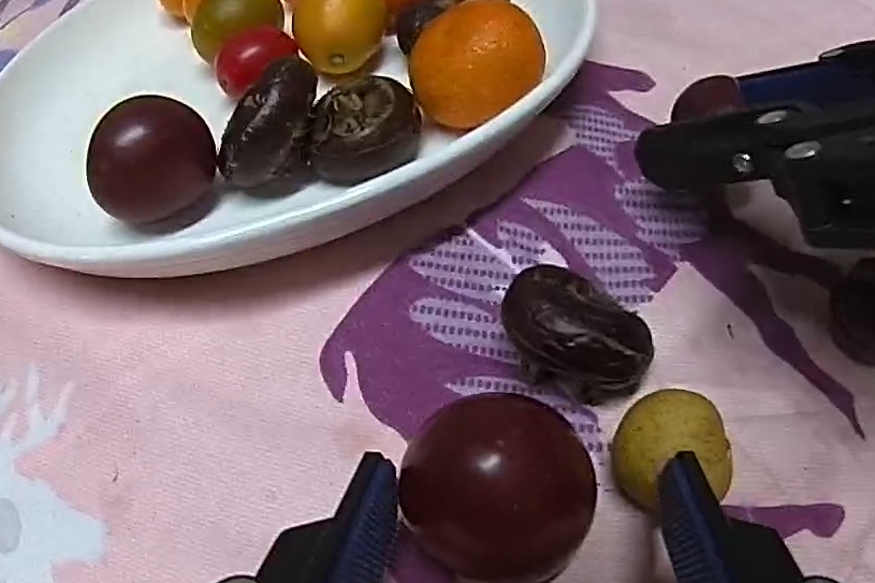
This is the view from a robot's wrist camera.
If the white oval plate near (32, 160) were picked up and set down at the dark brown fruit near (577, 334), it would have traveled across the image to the right.
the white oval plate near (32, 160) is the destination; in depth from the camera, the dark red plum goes farther
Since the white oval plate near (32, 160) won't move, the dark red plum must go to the left in the image to meet it.
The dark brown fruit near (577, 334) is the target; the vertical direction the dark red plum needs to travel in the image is up.
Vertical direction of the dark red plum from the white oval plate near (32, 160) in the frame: down
